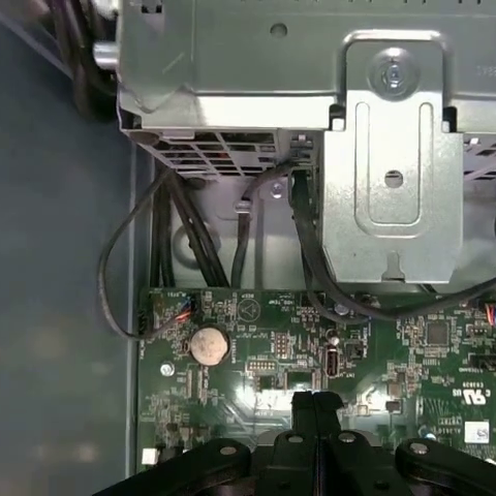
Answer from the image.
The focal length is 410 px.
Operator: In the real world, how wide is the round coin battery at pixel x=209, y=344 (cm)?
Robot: 2.1 cm
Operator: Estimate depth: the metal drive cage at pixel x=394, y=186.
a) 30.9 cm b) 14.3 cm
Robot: b
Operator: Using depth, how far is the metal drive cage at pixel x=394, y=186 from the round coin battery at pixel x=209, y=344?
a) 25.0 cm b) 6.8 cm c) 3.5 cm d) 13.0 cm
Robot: d
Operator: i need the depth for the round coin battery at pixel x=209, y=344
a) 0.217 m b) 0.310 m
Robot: a
